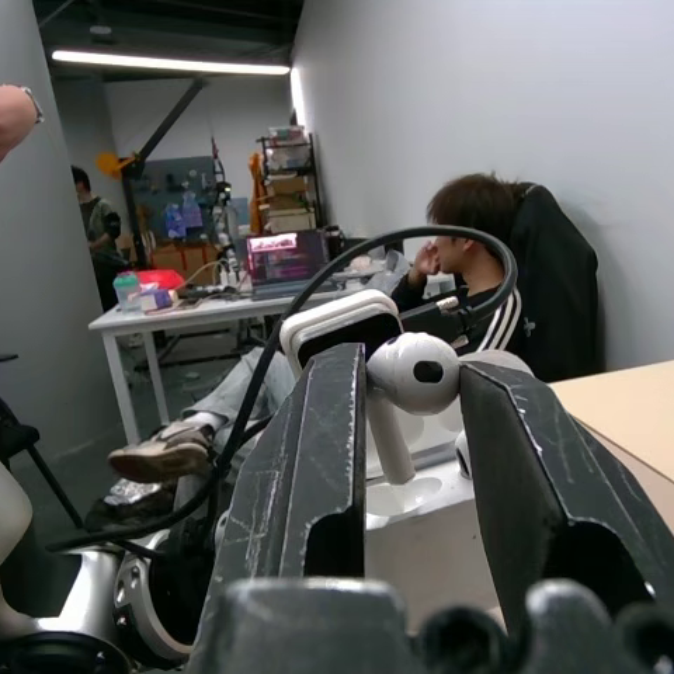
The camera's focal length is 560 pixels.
Q: Give your best guess for how wide the earbud at pixel (414, 368) is. Tell me briefly.
A: 1.6 cm, roughly.
Q: Compute the depth of the earbud at pixel (414, 368) in camera coordinates. Tell me briefly.
A: Around 10.1 cm.
